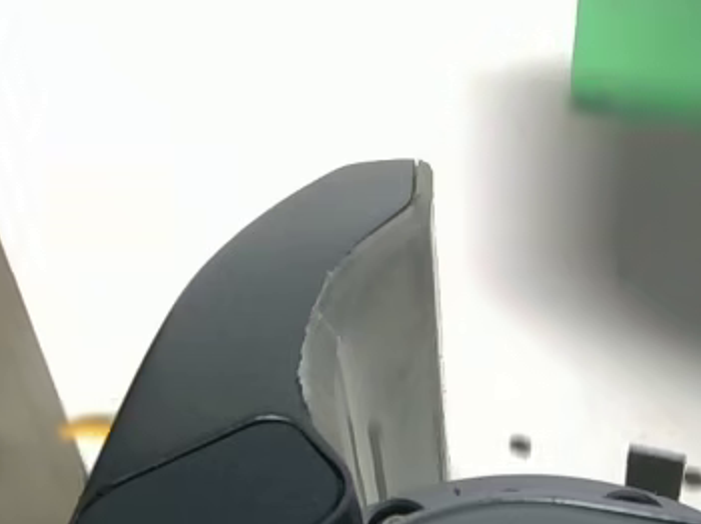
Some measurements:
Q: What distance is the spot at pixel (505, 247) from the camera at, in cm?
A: 25.5
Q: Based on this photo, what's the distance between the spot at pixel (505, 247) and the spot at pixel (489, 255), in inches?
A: 0.3
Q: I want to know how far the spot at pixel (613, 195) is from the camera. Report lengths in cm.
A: 23.0
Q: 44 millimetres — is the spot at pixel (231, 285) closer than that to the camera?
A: No.
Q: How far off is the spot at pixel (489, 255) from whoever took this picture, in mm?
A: 260
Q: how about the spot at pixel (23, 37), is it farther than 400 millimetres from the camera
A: No.
